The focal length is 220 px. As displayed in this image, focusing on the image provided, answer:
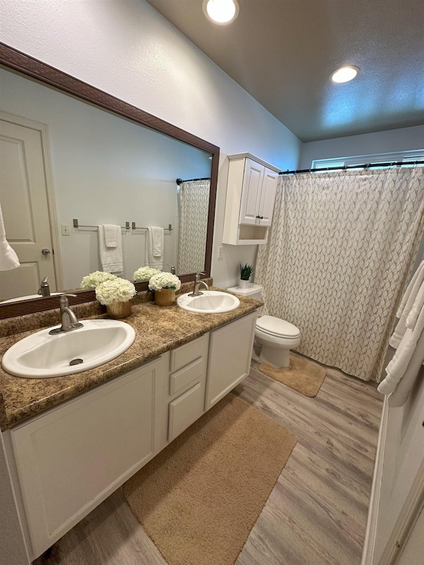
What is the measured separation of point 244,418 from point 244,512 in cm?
55

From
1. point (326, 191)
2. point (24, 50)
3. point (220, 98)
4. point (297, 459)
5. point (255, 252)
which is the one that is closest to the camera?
point (24, 50)

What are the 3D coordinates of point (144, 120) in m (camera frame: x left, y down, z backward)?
(0.39, -0.93, -1.25)

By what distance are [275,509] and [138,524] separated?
0.68 m

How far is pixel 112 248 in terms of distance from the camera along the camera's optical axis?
128cm

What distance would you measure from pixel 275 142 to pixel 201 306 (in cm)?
193

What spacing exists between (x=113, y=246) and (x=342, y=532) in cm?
187

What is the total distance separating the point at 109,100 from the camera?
111 cm

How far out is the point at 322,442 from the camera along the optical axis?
1.48 m

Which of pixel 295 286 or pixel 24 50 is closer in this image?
pixel 24 50

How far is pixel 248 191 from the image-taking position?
1.83 metres

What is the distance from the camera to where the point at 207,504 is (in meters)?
1.11

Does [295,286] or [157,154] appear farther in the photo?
[295,286]

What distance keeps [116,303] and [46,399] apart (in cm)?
56

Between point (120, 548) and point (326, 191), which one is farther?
point (326, 191)

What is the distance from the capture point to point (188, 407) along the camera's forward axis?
129 centimetres

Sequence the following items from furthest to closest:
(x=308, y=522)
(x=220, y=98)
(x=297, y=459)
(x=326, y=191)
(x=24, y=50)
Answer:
(x=326, y=191) > (x=220, y=98) > (x=297, y=459) > (x=308, y=522) > (x=24, y=50)

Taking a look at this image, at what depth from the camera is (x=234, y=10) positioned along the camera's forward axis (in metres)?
1.13

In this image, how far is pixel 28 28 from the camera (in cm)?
85

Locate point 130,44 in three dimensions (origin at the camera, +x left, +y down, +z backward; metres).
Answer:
(0.42, -1.24, -1.13)

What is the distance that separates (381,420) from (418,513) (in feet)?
4.08

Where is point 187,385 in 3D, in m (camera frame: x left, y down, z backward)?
(0.14, 0.58, -1.23)

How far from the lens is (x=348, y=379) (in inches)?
84.6
